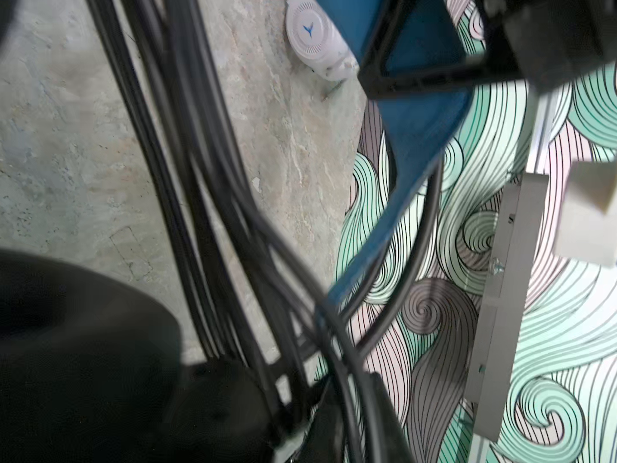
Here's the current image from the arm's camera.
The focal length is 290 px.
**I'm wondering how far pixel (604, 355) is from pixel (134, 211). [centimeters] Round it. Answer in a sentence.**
The segment joining pixel (134, 211) and pixel (604, 355) has a length of 74 centimeters.

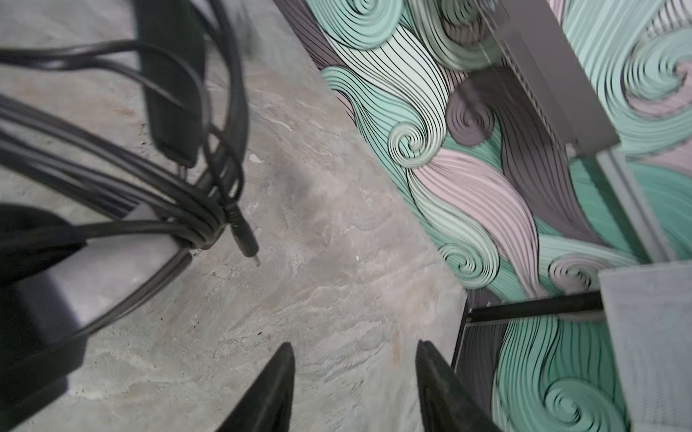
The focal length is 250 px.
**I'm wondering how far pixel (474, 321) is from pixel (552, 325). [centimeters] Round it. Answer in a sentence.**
The segment joining pixel (552, 325) and pixel (474, 321) has a length of 19 centimeters.

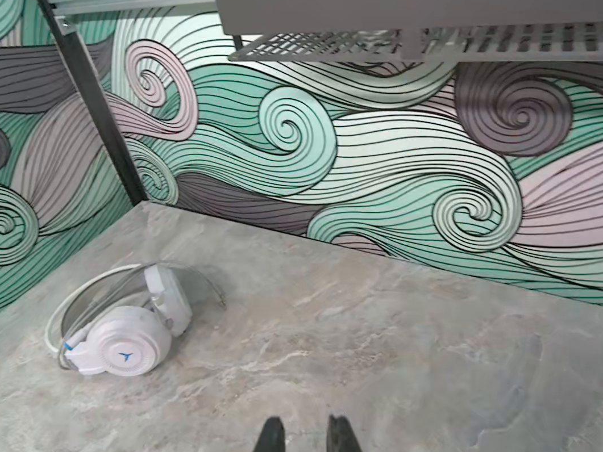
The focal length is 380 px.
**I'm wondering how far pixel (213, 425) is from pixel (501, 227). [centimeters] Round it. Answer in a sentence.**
The segment joining pixel (501, 227) and pixel (213, 425) has a length of 44 centimeters.

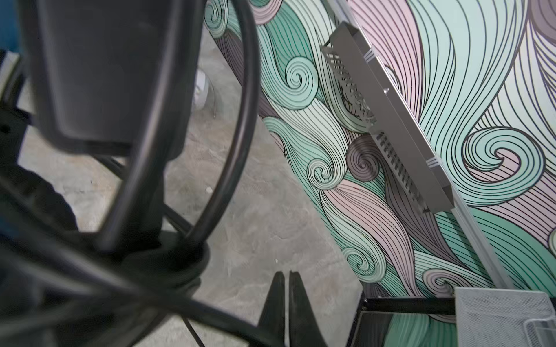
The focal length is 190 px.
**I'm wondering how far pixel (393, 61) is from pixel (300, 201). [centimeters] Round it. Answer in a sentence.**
The segment joining pixel (300, 201) and pixel (393, 61) has a length of 46 centimeters.

